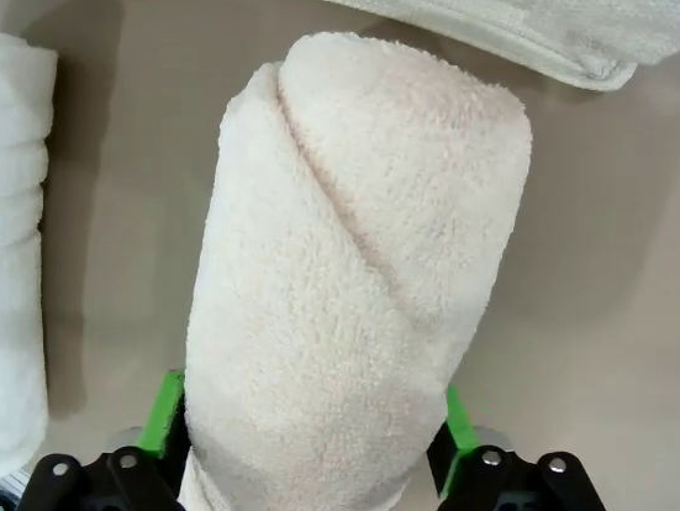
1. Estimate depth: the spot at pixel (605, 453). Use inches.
about 6.4 inches
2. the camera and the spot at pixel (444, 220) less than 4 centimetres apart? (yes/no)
no
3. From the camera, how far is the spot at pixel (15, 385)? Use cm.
about 15.5 centimetres
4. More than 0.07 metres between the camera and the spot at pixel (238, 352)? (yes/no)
yes
